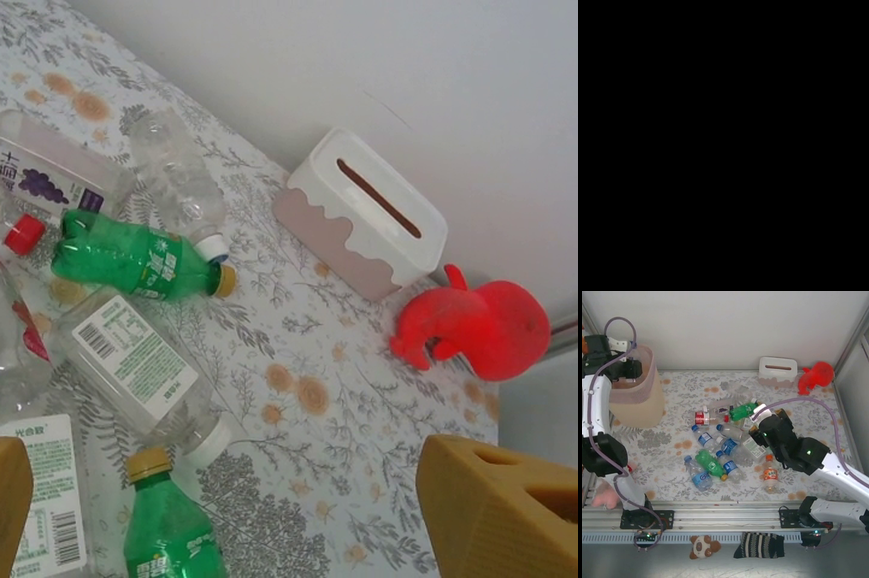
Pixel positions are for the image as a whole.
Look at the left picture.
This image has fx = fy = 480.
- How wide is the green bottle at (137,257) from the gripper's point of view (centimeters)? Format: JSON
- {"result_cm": 5.8}
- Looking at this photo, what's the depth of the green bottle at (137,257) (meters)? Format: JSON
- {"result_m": 0.385}
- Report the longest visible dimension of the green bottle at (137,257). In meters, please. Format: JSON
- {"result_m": 0.157}
